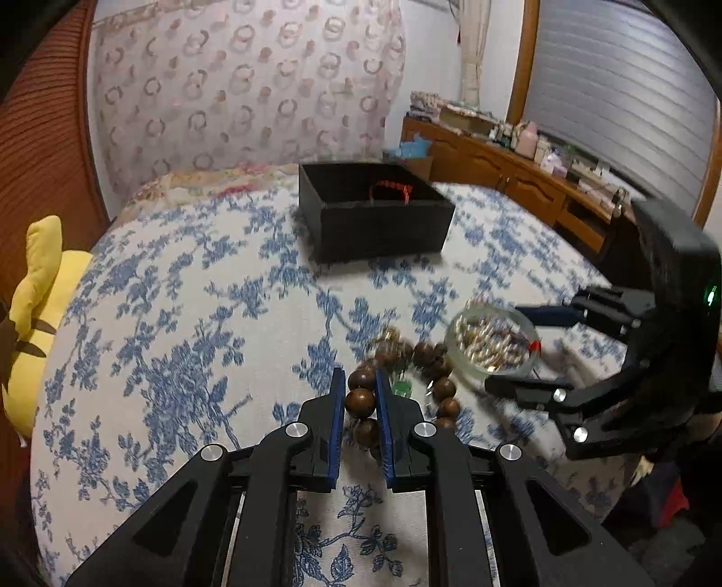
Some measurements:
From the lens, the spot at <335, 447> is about 7.3 centimetres away.
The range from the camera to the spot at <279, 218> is 29.6 centimetres.
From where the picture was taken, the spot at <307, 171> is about 28.6 centimetres away.
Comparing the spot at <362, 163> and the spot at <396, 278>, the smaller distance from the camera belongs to the spot at <396, 278>.
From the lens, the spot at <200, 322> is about 18.0 centimetres away.
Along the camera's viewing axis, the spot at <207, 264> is 22.8 centimetres out.
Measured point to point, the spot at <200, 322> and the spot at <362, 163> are 25.2 centimetres apart.
